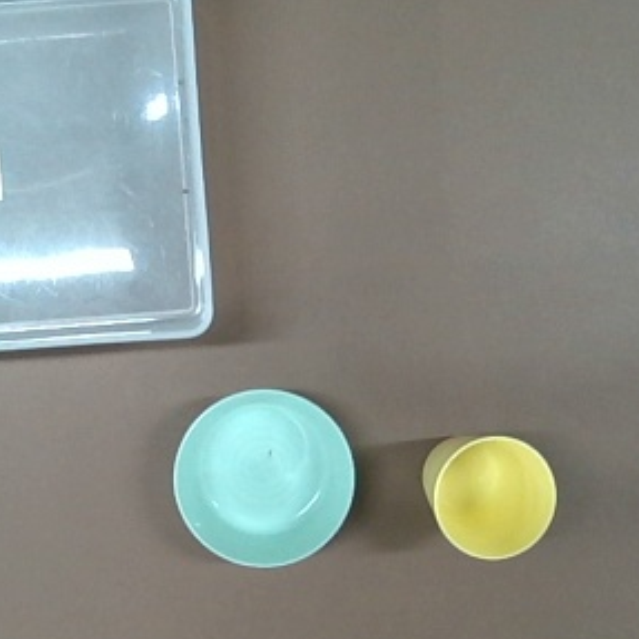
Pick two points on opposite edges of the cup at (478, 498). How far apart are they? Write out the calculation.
True size ~ 7.8 cm
Endpoints: (428, 498), (555, 498)
Size in pixels = 555 - 428 = 127 px
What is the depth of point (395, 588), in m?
0.623
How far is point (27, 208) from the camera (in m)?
0.588
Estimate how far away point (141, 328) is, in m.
0.591
